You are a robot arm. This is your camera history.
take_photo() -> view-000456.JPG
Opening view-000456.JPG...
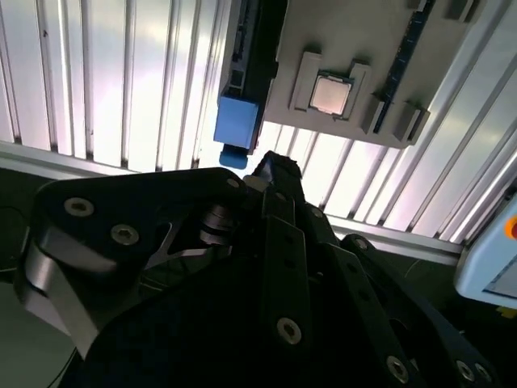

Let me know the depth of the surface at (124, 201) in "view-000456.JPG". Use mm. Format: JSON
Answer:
{"result_mm": 82}
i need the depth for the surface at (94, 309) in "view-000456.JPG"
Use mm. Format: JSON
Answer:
{"result_mm": 66}
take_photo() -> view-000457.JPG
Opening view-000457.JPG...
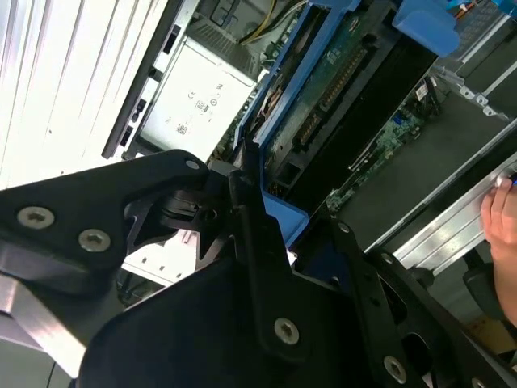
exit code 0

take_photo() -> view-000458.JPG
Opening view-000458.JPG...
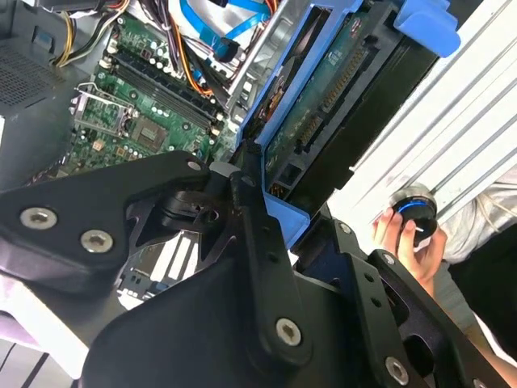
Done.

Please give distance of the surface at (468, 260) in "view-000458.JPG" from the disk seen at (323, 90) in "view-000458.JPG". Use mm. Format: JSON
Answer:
{"result_mm": 851}
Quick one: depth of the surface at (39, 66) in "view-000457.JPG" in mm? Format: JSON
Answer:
{"result_mm": 468}
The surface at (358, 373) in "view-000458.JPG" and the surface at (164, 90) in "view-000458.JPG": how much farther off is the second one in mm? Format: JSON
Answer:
{"result_mm": 322}
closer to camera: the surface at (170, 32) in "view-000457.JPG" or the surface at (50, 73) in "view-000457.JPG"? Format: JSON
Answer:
{"result": "surface at (170, 32) in \"view-000457.JPG\""}
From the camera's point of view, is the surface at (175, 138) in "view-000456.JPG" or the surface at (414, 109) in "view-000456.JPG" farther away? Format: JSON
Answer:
{"result": "surface at (175, 138) in \"view-000456.JPG\""}
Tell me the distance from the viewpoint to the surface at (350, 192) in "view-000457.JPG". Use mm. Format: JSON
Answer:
{"result_mm": 541}
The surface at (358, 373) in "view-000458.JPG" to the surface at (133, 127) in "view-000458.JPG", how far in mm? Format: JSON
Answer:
{"result_mm": 423}
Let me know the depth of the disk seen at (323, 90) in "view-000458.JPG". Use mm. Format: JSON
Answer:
{"result_mm": 113}
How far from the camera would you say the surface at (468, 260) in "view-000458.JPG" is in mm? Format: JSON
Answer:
{"result_mm": 775}
